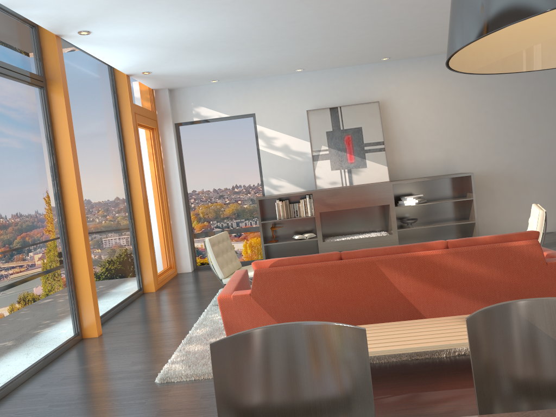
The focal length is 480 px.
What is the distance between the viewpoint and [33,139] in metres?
4.62

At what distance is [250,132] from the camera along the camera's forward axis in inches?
327

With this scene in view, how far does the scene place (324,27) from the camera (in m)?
5.75

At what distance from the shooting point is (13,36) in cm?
448

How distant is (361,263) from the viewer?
340 cm

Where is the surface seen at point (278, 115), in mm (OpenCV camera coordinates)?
(5, -1512, 8190)

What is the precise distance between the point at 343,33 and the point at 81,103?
333 cm

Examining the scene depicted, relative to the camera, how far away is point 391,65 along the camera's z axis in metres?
8.04

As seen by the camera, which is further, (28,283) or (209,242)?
(209,242)

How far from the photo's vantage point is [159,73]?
6988mm

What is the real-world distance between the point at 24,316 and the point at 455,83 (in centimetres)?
708

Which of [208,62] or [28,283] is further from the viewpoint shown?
[208,62]

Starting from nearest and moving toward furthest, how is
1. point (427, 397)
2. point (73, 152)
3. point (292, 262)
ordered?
1. point (427, 397)
2. point (292, 262)
3. point (73, 152)

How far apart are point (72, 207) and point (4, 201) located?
3.07 feet

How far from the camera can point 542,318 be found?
4.97 ft

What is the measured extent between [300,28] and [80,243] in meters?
3.45

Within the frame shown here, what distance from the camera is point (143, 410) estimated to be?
10.6 feet

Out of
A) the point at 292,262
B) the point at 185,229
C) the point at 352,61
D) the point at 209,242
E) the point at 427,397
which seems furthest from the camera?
the point at 185,229

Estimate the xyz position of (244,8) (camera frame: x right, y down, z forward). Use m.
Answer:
(-0.33, -1.95, 4.80)

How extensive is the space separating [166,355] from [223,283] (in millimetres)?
1455

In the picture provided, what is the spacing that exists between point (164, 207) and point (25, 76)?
12.4ft

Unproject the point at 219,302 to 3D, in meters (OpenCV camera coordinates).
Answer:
(-0.43, 0.72, 3.51)

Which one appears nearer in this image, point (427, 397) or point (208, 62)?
point (427, 397)
